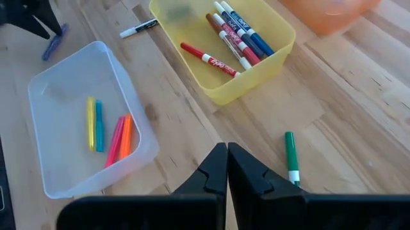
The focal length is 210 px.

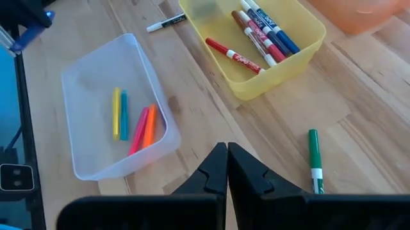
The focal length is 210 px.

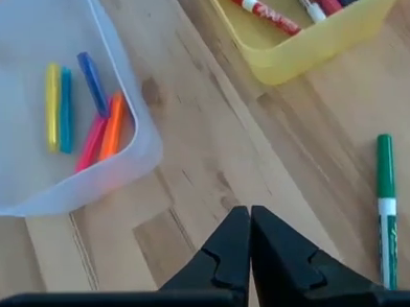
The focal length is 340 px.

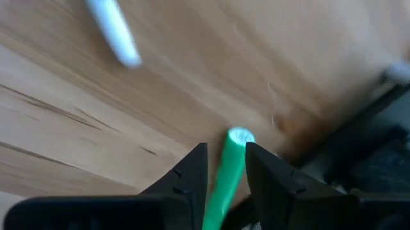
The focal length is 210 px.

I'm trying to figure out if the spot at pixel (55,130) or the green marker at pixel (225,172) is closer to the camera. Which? The spot at pixel (55,130)
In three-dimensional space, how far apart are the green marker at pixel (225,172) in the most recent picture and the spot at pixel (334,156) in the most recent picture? About 3.6 inches
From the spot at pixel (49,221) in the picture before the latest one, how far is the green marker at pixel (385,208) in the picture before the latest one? About 10.7 inches
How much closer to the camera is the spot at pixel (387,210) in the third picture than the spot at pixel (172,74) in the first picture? 4.1 inches
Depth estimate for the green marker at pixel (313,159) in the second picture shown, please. About 9.5 inches
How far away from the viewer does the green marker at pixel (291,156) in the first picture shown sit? About 9.6 inches
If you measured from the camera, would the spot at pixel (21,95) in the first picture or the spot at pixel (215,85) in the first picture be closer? The spot at pixel (215,85) in the first picture
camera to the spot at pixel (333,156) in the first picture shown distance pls About 9.6 inches
